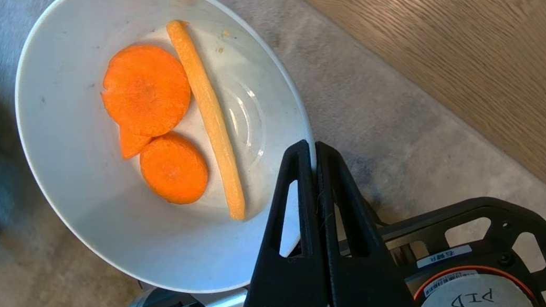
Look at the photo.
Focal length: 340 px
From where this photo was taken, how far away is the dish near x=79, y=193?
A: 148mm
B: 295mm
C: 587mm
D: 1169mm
A
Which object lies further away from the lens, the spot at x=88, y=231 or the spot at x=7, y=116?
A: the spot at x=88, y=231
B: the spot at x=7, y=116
B
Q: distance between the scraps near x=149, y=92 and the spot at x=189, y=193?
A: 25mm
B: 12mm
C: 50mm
C
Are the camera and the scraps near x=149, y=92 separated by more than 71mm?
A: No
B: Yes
B
